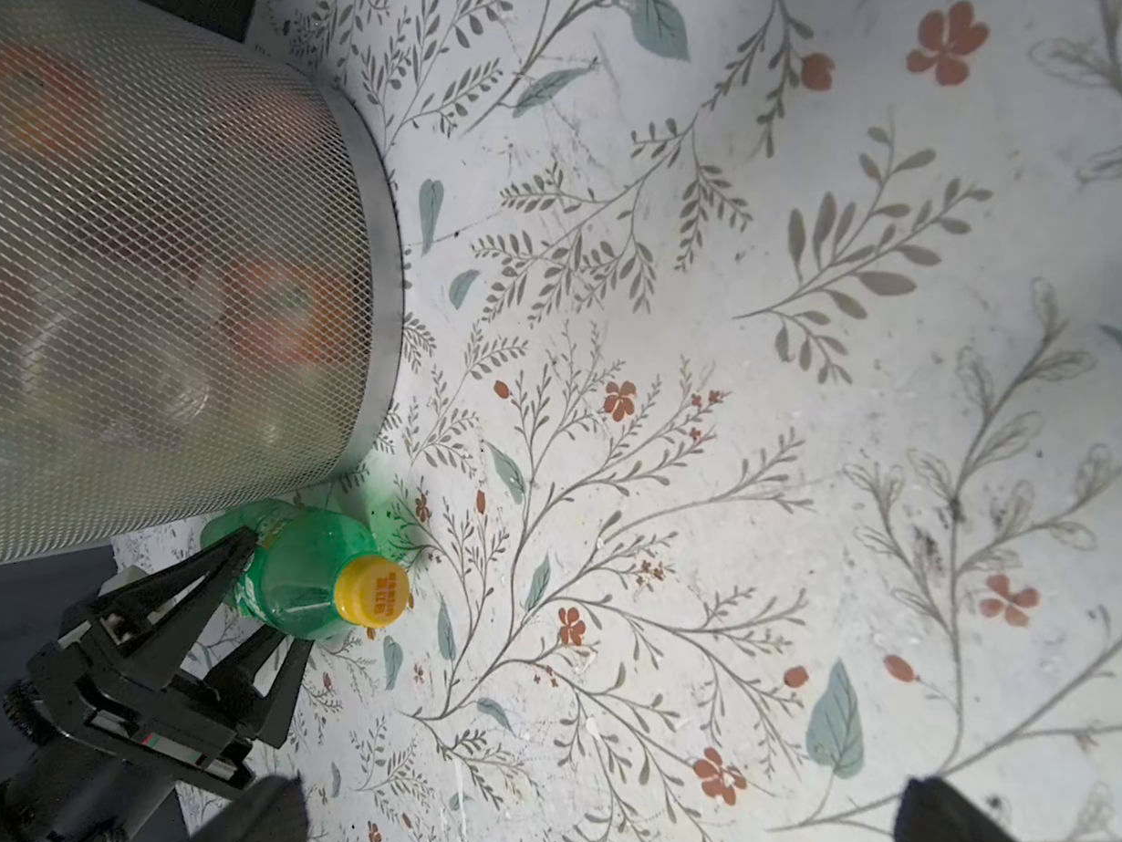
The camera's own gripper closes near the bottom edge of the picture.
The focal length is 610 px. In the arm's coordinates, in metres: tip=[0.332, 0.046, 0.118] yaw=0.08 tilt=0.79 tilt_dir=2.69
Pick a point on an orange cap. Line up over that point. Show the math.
Orange cap: at (375, 582)
Where the gripper would land: (845, 619)
Error right in the picture ≈ -0.194 m
Error up in the picture ≈ -0.017 m (as if seen from straight overhead; perspective puts the point's pixel above the landing spot)
Picture right, in the arm's axes = (cos(yaw), sin(yaw)) = (cos(0.08), sin(0.08)) = (0.997, 0.080)
Picture up, in the arm's axes = (-sin(yaw), cos(yaw)) = (-0.080, 0.997)
Move = error right × picture right + error up × picture up = -0.194 × (0.997, 0.080) + (-0.017) × (-0.080, 0.997) = (-0.192, -0.032) m
Target = tip + move = (0.332, 0.046) + (-0.192, -0.032) = (0.140, 0.014) m
Distance to move = √((-0.192)² + (-0.032)²) = 0.195 m
Lined up before moving (within 0.02 m)? 0.195 ≥ 0.02, so no
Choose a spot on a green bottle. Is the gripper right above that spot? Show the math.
Green bottle: at (320, 582)
Where the gripper would land: (845, 619)
Error right in the picture ≈ -0.228 m
Error up in the picture ≈ -0.022 m (as if seen from straight overhead; perspective puts the point's pixel above the landing spot)
Picture right, in the arm's axes = (cos(yaw), sin(yaw)) = (cos(0.08), sin(0.08)) = (0.997, 0.080)
Picture up, in the arm's axes = (-sin(yaw), cos(yaw)) = (-0.080, 0.997)
Move = error right × picture right + error up × picture up = -0.228 × (0.997, 0.080) + (-0.022) × (-0.080, 0.997) = (-0.226, -0.040) m
Target = tip + move = (0.332, 0.046) + (-0.226, -0.040) = (0.106, 0.006) m
Distance to move = √((-0.226)² + (-0.040)²) = 0.230 m
Lined up (within 0.02 m)? 0.230 ≥ 0.02, so no
